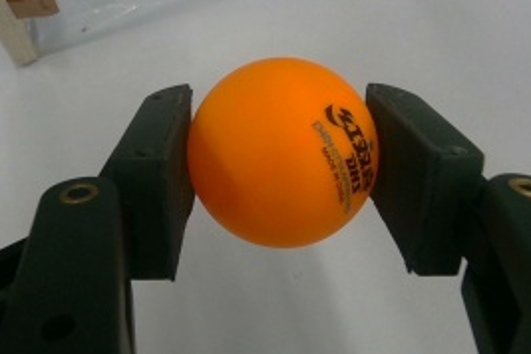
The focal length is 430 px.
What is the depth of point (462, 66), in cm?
19.4
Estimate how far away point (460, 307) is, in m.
0.164
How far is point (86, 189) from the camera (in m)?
0.074
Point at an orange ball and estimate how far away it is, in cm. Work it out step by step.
Position in the image: (281, 142)
Endpoints: (216, 85), (348, 217)
Apparent size = √((348 − 216)² + (217 − 85)²) = 187 px
Physical size ≈ 4.0 cm
Depth = focal length × physical size / apparent size = 430 × 4.0 / 187 = 9.2 cm
